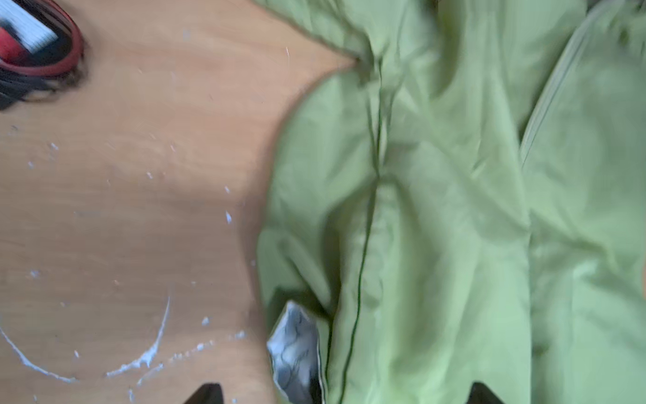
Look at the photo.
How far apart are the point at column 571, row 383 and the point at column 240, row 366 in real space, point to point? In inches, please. ~8.4 in
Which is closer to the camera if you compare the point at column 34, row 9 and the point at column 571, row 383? the point at column 571, row 383
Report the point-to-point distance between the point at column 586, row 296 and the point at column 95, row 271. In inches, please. ~13.9 in
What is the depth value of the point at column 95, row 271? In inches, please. ~8.4 in
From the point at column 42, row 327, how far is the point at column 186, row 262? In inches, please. ~3.4 in
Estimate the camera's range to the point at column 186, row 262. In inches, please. ~8.9 in
